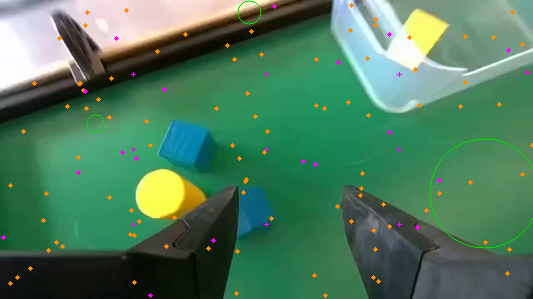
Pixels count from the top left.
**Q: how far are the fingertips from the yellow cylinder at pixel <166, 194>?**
8.8 centimeters

